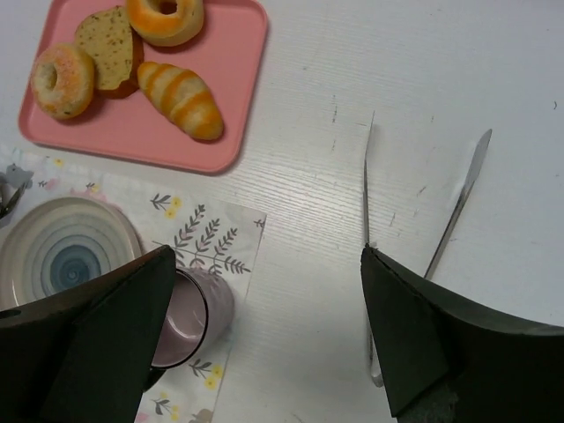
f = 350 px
- Along the gripper's pointing direction, would the mug @ column 189, row 318 lie beyond a 10 centimetres advance? (yes/no)
- No
- Estimate the left/right move needed to align the gripper with the mug @ column 189, row 318. Round it.
- 9 centimetres to the left
